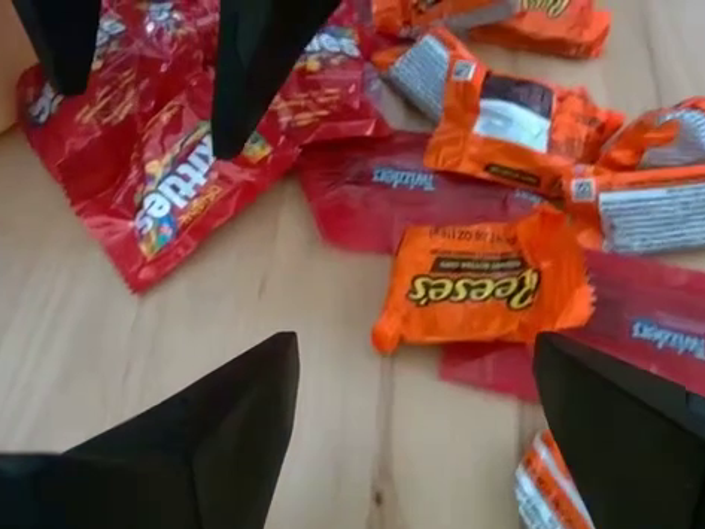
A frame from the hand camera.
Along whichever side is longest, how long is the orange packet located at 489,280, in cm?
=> 6.4 centimetres
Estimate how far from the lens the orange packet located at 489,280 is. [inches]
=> 6.6 inches
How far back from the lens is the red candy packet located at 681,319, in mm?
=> 168 millimetres
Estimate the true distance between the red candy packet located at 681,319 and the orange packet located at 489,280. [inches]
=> 2.7 inches
